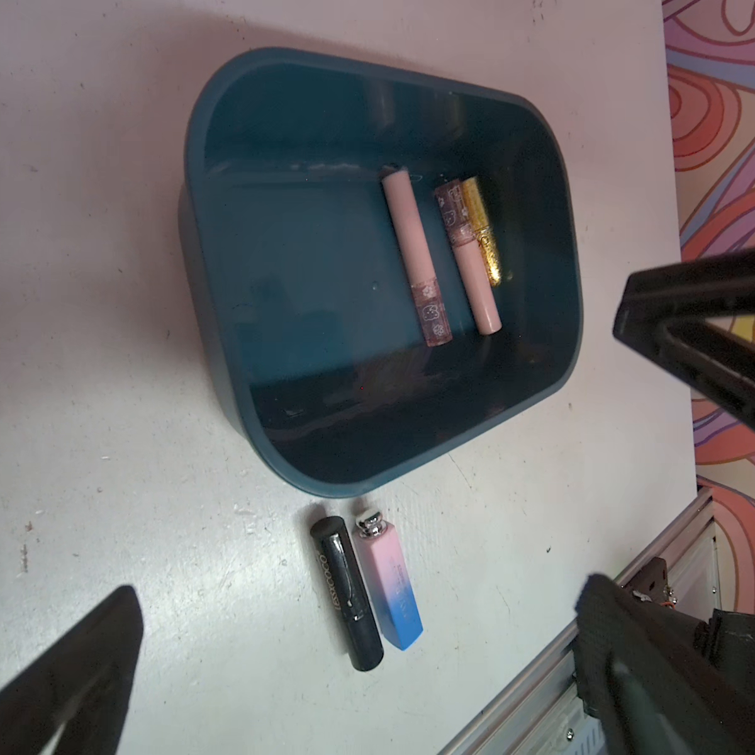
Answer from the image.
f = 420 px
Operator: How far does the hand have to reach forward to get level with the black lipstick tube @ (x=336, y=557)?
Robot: 96 millimeters
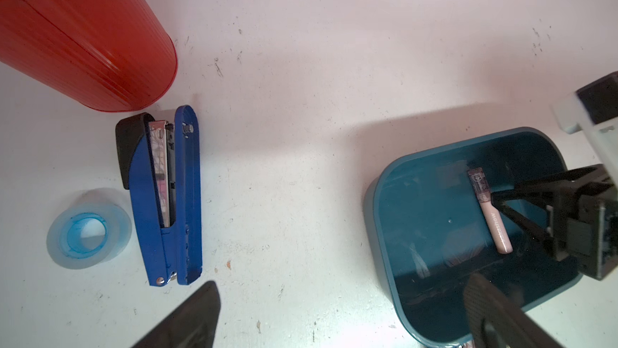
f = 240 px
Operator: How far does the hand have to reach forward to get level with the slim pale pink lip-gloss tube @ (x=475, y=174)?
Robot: 207 millimeters
